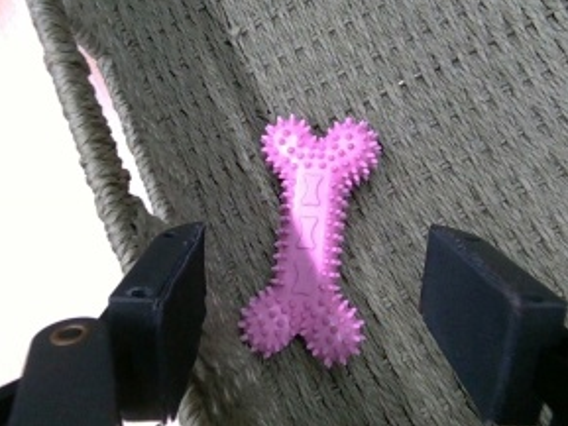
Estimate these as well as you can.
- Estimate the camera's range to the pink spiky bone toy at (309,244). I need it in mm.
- 197 millimetres.
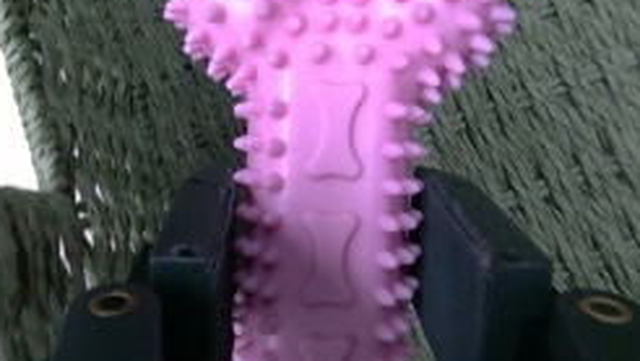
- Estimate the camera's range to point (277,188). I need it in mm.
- 79 millimetres.
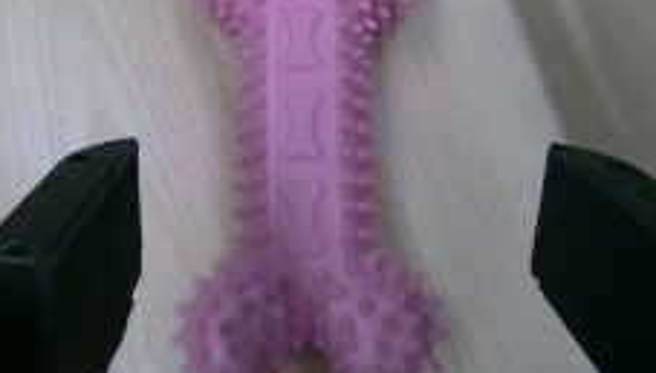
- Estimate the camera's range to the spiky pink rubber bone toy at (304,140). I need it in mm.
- 139 millimetres.
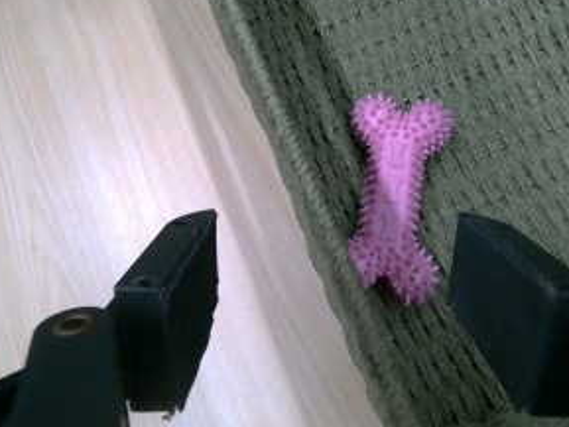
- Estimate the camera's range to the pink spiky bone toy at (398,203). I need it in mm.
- 231 millimetres.
